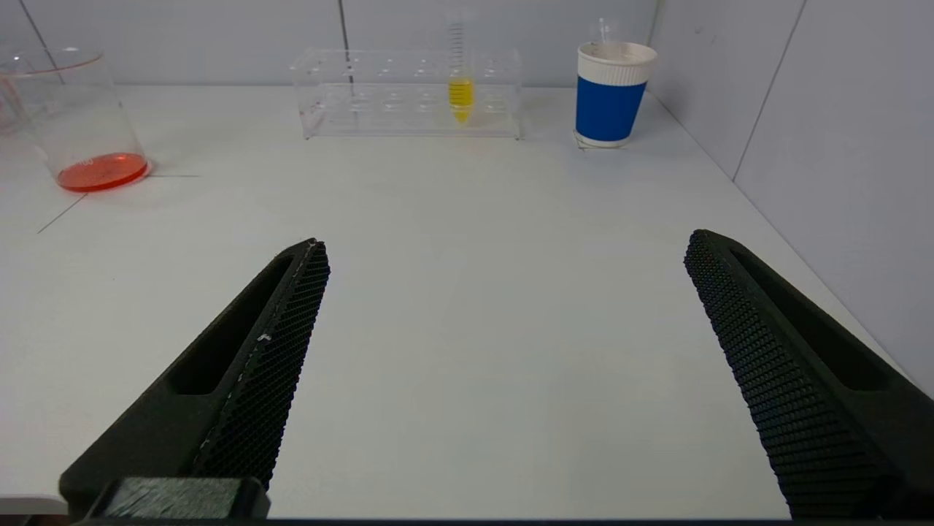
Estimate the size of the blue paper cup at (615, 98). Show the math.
Physical span ≈ 10.9 cm
Edges: (614, 147), (618, 42)
Span in the image = √((618 − 614)² + (147 − 42)²) = 105 px
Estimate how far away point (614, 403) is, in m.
0.252
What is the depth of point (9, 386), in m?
0.257
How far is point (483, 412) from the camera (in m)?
0.247
